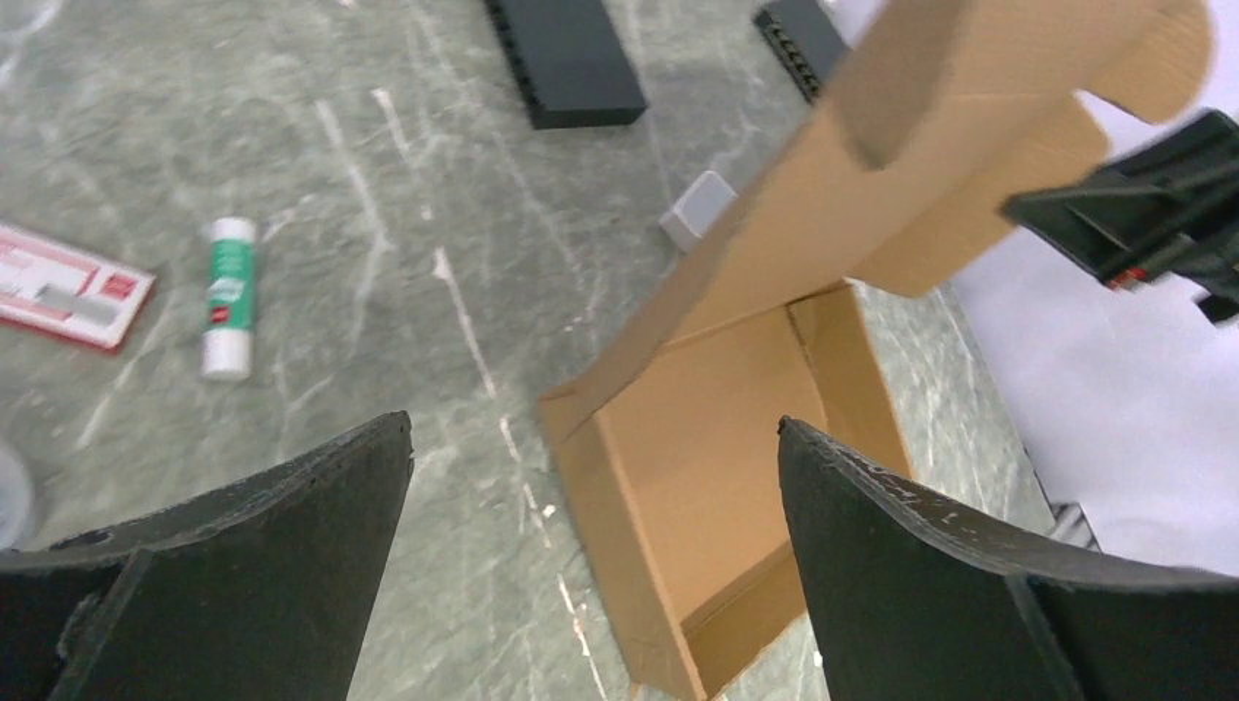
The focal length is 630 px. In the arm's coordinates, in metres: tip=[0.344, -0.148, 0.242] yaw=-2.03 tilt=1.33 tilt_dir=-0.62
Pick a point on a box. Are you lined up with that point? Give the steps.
Box: at (944, 154)
Where the gripper would land if it went straight down: (372, 530)
Offset right in the picture: about 0.207 m
Offset up in the picture: about 0.180 m
Picture right, in the arm's axes = (cos(yaw), sin(yaw)) = (cos(-2.03), sin(-2.03)) = (-0.443, -0.896)
Picture up, in the arm's axes = (-sin(yaw), cos(yaw)) = (0.896, -0.443)
Move = offset right * picture right + offset up * picture up = 0.207 * (-0.443, -0.896) + 0.180 * (0.896, -0.443) = (0.070, -0.265) m
Goal = tip + move = (0.344, -0.148) + (0.070, -0.265) = (0.414, -0.413) m
Length of the move = sqrt(0.070^2 + (-0.265)^2) = 0.274 m
Lined up (within 0.02 m)? 0.274 >= 0.02, so no
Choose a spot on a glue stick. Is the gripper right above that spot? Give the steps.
Glue stick: at (230, 310)
Where the gripper would land if it went straight down: (372, 530)
Offset right in the picture: about -0.087 m
Offset up in the picture: about 0.094 m
Picture right, in the arm's axes = (cos(yaw), sin(yaw)) = (cos(-2.03), sin(-2.03)) = (-0.443, -0.896)
Picture up, in the arm's axes = (-sin(yaw), cos(yaw)) = (0.896, -0.443)
Move = offset right * picture right + offset up * picture up = -0.087 * (-0.443, -0.896) + 0.094 * (0.896, -0.443) = (0.123, 0.036) m
Goal = tip + move = (0.344, -0.148) + (0.123, 0.036) = (0.467, -0.112) m
Length of the move = sqrt(0.123^2 + 0.036^2) = 0.128 m
Lined up (within 0.02 m)? 0.128 >= 0.02, so no
